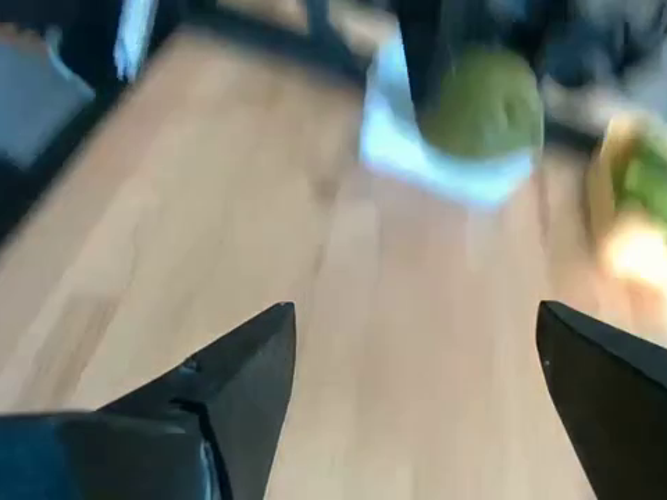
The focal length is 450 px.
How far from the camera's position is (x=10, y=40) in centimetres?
53.0

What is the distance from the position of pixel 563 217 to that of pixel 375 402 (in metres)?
0.389

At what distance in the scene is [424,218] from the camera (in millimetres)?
509

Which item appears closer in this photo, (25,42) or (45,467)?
(45,467)

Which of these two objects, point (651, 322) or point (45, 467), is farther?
point (651, 322)

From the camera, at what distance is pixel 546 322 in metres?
0.097

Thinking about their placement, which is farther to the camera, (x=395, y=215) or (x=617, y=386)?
(x=395, y=215)

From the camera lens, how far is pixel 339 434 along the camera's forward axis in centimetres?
33.4

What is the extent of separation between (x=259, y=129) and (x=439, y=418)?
0.374m

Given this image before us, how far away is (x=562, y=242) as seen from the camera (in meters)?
0.544

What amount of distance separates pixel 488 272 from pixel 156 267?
0.329 metres

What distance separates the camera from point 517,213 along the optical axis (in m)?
0.559

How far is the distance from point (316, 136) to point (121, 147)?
21.4cm

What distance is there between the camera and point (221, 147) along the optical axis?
1.653ft

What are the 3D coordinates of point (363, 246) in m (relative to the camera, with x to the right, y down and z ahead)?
(0.032, -0.004, 0.460)

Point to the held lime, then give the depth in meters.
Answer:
(481, 103), 0.200 meters

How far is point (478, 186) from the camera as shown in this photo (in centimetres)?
53.6

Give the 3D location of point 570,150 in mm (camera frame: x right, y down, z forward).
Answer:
(372, -156, 672)
